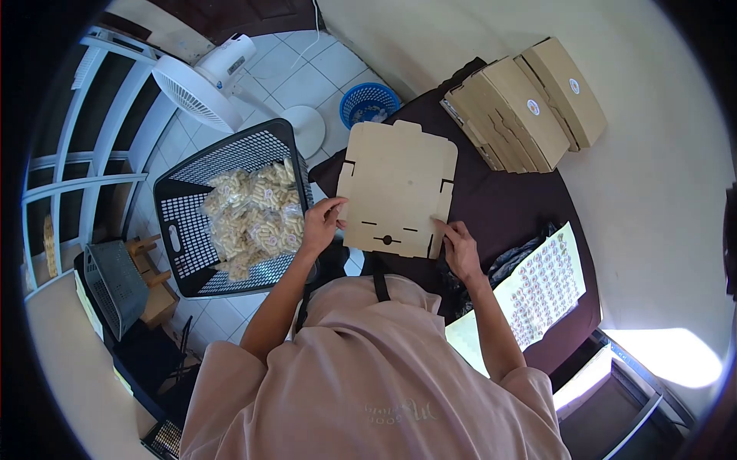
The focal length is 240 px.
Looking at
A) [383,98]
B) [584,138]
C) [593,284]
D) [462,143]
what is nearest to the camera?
[584,138]

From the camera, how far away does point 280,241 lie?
0.705m

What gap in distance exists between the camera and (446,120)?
487 mm

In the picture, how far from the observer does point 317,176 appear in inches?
20.29

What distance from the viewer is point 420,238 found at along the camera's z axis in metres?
0.544

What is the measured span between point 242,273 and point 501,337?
73.6cm

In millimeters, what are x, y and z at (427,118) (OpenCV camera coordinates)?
(105, -283, 480)

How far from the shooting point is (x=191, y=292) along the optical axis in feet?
1.991

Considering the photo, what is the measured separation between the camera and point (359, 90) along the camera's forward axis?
94.0 cm

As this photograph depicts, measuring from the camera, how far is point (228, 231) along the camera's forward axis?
0.681 m

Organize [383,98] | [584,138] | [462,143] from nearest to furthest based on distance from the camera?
[584,138]
[462,143]
[383,98]

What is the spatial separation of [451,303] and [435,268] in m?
0.100

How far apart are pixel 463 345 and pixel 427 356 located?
0.428 metres

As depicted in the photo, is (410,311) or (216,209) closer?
(410,311)

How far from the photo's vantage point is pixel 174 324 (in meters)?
1.439

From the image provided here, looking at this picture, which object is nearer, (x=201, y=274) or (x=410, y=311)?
(x=410, y=311)

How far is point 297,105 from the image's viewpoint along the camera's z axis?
114.8cm

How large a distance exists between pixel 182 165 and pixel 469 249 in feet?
2.754

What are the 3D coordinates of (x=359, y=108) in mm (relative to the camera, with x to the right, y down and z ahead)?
(-118, -713, 1113)

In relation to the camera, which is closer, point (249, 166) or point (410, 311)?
point (410, 311)

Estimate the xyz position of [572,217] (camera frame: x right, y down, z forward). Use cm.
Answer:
(60.3, -7.9, 56.5)

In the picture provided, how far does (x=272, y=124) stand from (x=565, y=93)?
634mm

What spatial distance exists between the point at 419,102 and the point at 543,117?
288 mm
